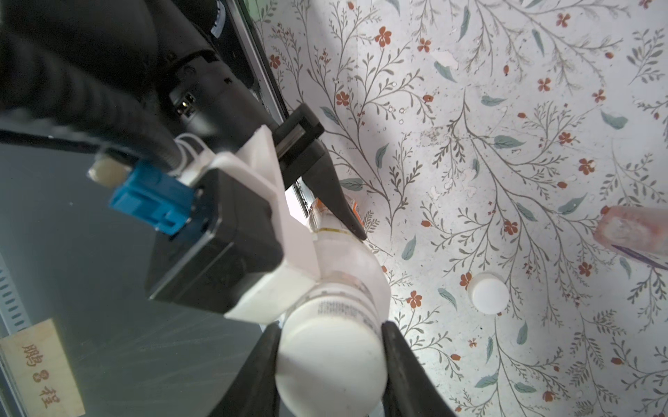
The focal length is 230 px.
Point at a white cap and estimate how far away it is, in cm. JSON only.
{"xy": [488, 290], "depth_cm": 25.7}
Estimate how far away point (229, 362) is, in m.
0.313
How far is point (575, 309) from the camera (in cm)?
25.9
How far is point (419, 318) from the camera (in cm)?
28.0
